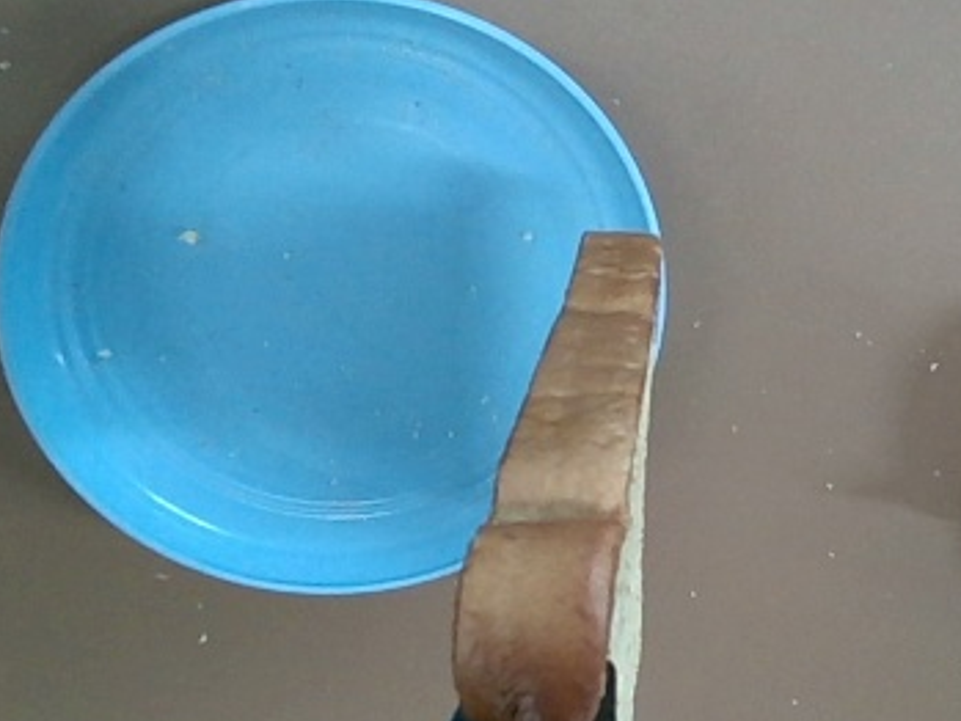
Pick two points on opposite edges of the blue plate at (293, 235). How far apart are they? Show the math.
Actual size ≈ 19.0 cm
Edges: (140, 538), (451, 9)
Size in pixels = √((451 − 140)² + (538 − 9)²) = 614 px
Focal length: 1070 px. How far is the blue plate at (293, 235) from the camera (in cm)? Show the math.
Distance = focal length × actual size ÷ size in pixels = 1070 × 19.0 ÷ 614 = 33.1 cm
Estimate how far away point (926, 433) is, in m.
0.436
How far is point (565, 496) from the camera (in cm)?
13.9
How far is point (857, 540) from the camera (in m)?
0.448
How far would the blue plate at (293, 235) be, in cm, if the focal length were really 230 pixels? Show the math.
Distance = focal length × actual size ÷ size in pixels = 230 × 19.0 ÷ 614 = 7.1 cm
